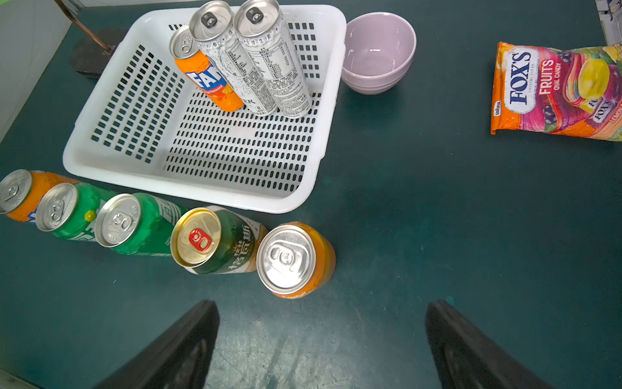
Measured against the claw, the green can located at (x=72, y=203) lies left.
Distance from the claw tips to the silver can located at (x=260, y=26) is estimated at 26.8 centimeters.
Centering the tool tip on the orange can located at (x=199, y=70) calls for a sideways translation of 16.5 centimeters to the left.
